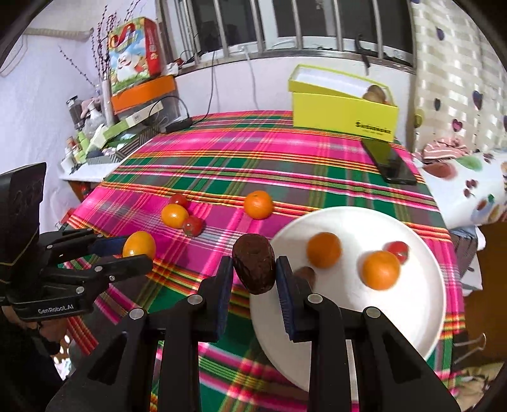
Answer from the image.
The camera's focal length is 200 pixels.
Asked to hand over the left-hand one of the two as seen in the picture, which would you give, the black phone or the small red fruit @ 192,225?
the small red fruit
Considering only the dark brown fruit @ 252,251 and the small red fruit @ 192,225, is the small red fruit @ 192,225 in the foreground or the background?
the background
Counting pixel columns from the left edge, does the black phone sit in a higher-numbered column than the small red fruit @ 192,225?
yes
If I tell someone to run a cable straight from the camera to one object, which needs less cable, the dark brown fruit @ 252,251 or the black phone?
the dark brown fruit
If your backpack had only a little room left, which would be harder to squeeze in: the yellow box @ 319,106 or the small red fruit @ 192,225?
the yellow box
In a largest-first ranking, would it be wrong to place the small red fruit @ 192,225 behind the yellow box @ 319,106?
no
